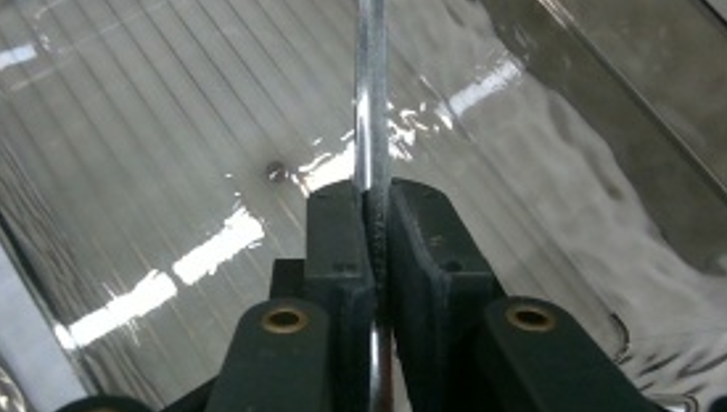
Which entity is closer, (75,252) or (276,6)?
(75,252)

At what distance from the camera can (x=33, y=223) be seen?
0.600 feet

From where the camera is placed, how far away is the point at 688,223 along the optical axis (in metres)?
0.167

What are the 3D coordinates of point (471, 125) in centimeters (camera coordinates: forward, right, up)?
(22.8, 4.2, 3.2)

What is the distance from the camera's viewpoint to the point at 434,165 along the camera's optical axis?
22.7cm

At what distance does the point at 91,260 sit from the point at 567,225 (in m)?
0.170

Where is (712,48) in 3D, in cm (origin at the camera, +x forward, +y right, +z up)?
(17.7, 10.5, 4.7)

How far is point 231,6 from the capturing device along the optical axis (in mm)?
233

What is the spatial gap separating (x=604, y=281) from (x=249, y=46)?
0.163 meters

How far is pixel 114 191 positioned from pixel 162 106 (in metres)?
0.038

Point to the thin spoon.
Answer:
[371,69]

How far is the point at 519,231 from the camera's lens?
0.225m

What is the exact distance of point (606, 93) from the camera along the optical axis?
166 millimetres

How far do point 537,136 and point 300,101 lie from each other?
0.294 ft

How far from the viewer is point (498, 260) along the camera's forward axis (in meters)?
0.220

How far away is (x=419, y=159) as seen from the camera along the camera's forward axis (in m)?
0.226

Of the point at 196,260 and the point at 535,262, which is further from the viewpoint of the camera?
the point at 535,262

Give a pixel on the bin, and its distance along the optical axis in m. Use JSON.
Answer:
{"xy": [133, 188], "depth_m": 0.203}

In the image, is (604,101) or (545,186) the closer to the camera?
(604,101)
